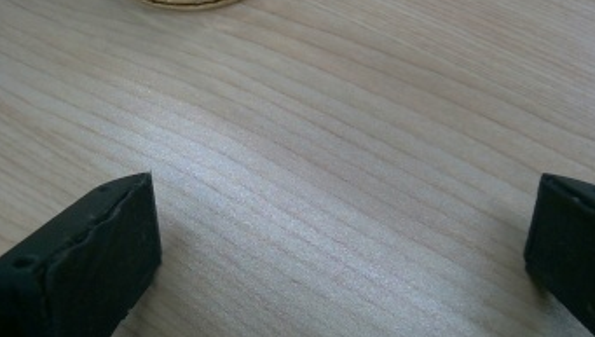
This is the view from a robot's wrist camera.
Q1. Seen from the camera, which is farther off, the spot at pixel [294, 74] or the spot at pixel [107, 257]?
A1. That would be the spot at pixel [294, 74].

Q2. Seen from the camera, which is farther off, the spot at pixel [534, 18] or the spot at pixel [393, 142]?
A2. That would be the spot at pixel [534, 18].

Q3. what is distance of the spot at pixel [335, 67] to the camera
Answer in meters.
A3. It's 0.121 m away.

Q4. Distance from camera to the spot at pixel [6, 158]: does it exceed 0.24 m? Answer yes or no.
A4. No.

